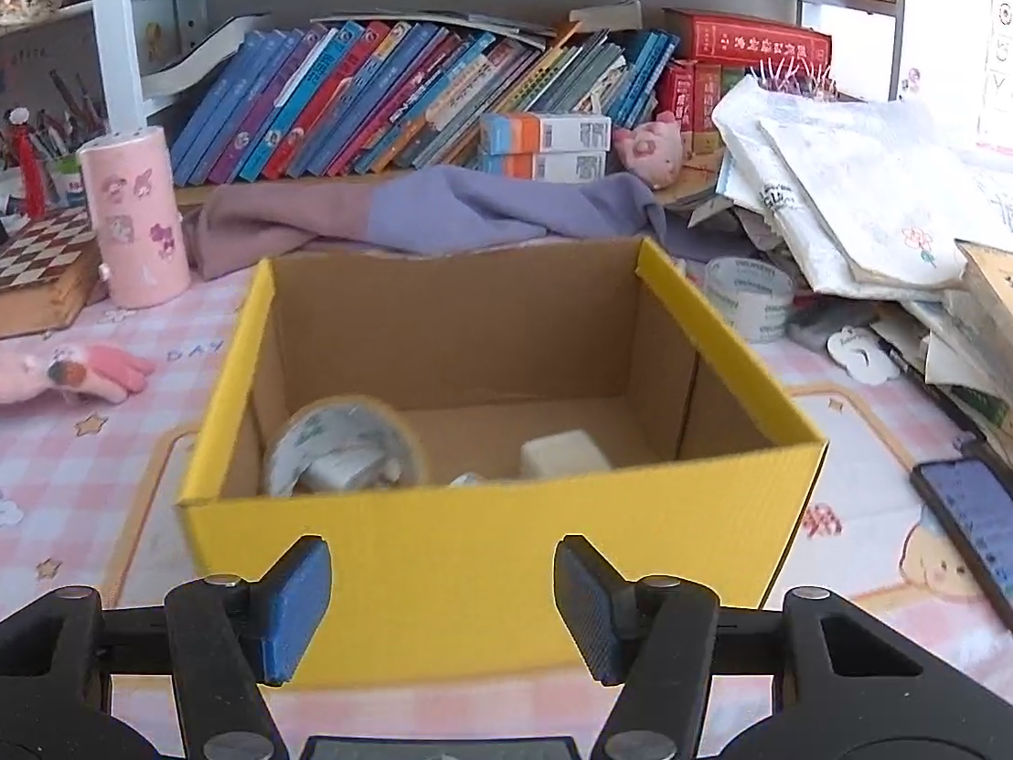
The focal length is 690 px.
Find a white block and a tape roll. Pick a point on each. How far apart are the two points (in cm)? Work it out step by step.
White block: at (567, 457), depth ≈ 36.5 cm
Tape roll: at (343, 448), depth ≈ 36.7 cm
Gap across the image ≈ 12.1 cm
Depth gap = 36.7 − 36.5 = 0.2 cm
Total distance = √(gap across the image² + depth gap²) = √(12.1² + 0.2²) = 12.1 cm
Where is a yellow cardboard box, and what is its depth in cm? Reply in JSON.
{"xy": [645, 512], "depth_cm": 23.4}
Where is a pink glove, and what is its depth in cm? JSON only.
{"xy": [69, 370], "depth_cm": 44.2}
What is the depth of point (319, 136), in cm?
78.0
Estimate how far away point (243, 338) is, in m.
0.32
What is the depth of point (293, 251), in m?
0.70
